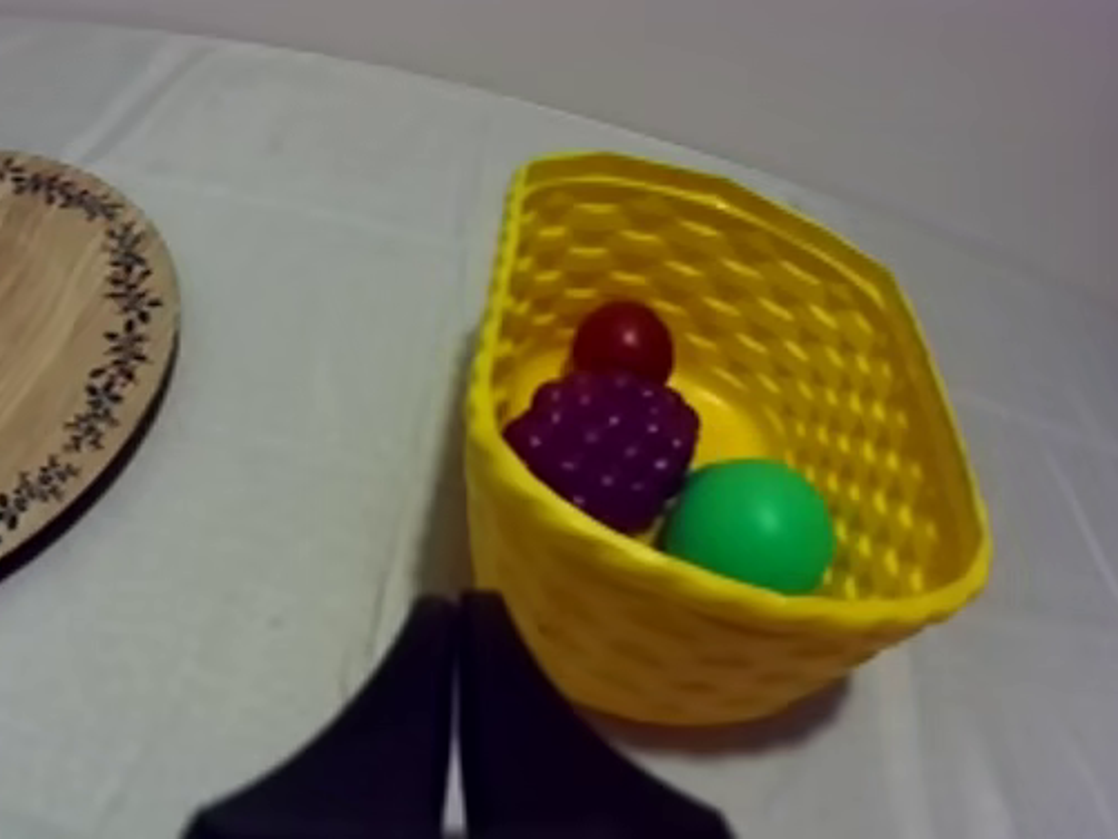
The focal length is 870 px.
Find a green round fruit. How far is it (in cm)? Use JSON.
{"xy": [746, 525], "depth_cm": 30.9}
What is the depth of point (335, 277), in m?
0.43
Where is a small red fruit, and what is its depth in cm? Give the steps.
Location: (621, 340)
Edges: (575, 332), (673, 345)
Size in the image = √((673 - 575)² + (345 - 332)²) = 99 px
True size ≈ 4.4 cm
Distance = focal length × true size / size in the image = 870 × 4.4 / 99 = 38.7 cm
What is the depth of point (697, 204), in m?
0.37
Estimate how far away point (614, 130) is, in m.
0.62
